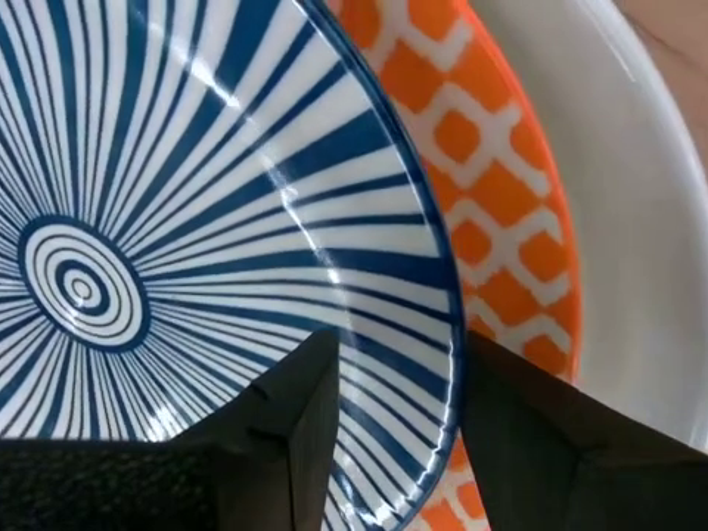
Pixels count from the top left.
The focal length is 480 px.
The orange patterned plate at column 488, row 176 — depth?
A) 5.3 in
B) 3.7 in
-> B
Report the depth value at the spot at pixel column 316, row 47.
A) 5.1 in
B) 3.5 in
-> B
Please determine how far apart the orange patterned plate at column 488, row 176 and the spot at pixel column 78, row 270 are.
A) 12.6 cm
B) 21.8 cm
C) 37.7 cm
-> A
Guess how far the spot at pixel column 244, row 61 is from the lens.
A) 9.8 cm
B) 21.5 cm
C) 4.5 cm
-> A
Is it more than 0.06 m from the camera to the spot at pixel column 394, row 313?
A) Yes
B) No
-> A
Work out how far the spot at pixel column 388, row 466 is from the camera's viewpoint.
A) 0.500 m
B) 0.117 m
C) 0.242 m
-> B
